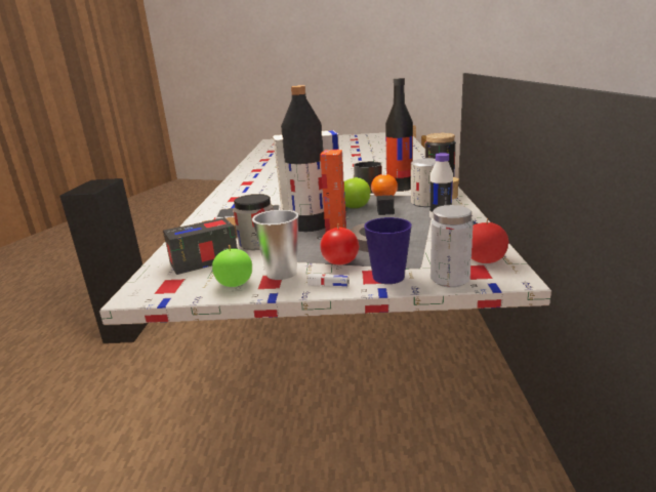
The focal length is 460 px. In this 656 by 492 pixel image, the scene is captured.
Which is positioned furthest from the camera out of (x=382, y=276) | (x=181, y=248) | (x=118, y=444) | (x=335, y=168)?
(x=118, y=444)

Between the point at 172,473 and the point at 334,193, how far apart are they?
1.019 meters

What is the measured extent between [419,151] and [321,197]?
2.997 feet

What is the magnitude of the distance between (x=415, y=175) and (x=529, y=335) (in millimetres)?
750

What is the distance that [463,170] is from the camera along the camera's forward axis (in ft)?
7.468

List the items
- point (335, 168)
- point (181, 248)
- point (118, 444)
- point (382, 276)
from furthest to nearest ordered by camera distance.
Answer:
point (118, 444)
point (335, 168)
point (181, 248)
point (382, 276)

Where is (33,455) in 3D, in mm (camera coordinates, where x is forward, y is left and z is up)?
(1497, 941, -669)

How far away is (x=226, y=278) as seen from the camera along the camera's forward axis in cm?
78.5

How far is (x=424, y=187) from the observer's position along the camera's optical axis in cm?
113.9

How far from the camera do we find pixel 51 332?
220.2cm

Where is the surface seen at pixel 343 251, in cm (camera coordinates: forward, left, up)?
(83.6, -2.9, -1.0)

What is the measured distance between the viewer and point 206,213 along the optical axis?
1.231 metres

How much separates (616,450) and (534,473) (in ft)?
1.096

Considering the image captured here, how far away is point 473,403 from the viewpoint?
1575mm

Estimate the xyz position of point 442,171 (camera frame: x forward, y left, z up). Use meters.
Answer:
(1.031, -0.256, 0.167)

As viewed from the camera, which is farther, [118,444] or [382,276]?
[118,444]

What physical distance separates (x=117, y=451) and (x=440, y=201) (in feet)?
4.176

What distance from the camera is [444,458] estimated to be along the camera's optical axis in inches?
53.93

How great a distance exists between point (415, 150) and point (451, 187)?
84.0 centimetres

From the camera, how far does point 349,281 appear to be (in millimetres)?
783

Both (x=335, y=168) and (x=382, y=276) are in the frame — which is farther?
(x=335, y=168)

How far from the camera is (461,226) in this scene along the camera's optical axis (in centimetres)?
72.0
